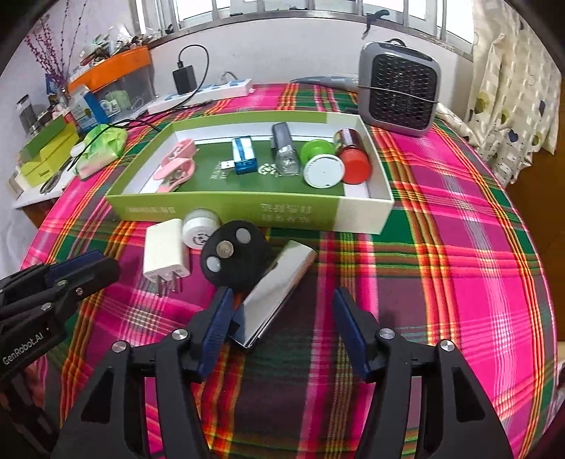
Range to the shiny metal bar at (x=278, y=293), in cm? 12.2
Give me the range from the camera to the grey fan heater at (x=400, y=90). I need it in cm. 20.0
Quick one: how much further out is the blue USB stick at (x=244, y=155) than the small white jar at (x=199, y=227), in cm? 6.0
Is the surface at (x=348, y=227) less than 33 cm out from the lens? yep
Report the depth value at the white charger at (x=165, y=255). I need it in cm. 12.9
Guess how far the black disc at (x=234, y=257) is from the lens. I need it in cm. 12.8
